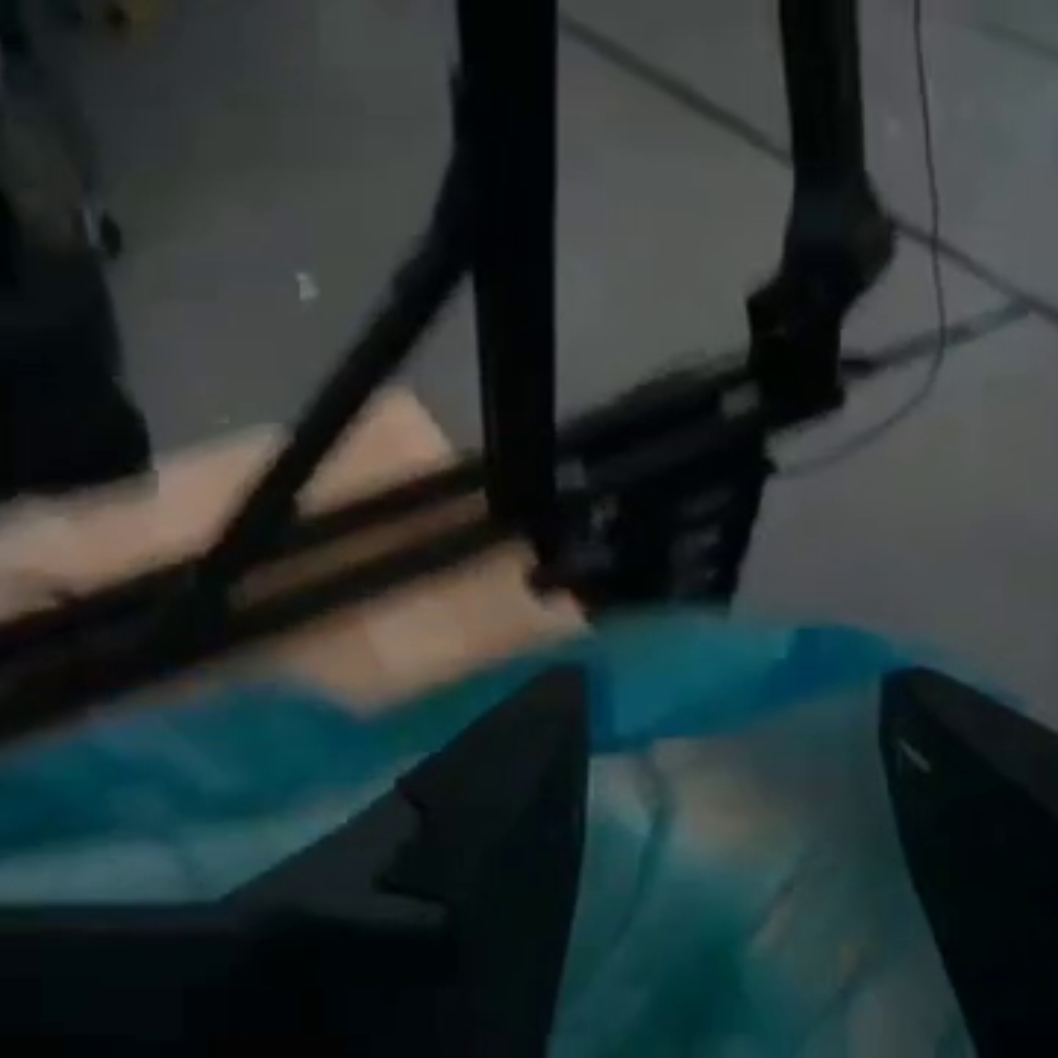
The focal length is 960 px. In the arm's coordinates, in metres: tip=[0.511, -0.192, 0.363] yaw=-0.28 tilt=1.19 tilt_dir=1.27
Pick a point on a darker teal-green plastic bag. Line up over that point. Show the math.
Darker teal-green plastic bag: pixel (154, 806)
Spot straight below the gripper: (694, 996)
Error right in the picture ≈ -0.103 m
Error up in the picture ≈ 0.032 m
Picture right, in the arm's axes = (cos(yaw), sin(yaw)) = (cos(-0.28), sin(-0.28)) = (0.961, -0.276)
Picture up, in the arm's axes = (-sin(yaw), cos(yaw)) = (0.276, 0.961)
Move = error right · picture right + error up · picture up = -0.103 · (0.961, -0.276) + 0.032 · (0.276, 0.961) = (-0.090, 0.059) m
Goal = tip + move = (0.511, -0.192) + (-0.090, 0.059) = (0.421, -0.133) m
Distance to move = √((-0.090)² + 0.059²) = 0.108 m
Already lined up (within 0.02 m)? 0.108 ≥ 0.02, so no
